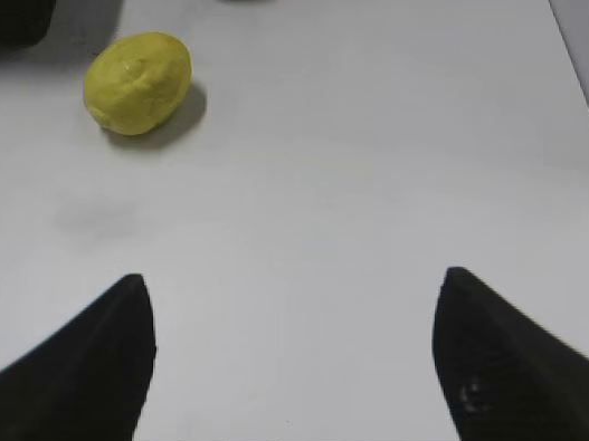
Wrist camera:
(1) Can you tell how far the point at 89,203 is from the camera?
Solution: 405 mm
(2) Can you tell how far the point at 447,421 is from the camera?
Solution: 326 mm
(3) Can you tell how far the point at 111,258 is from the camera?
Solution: 380 mm
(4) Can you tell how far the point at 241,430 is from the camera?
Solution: 315 mm
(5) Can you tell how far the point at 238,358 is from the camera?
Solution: 338 mm
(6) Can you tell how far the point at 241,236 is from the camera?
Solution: 390 mm
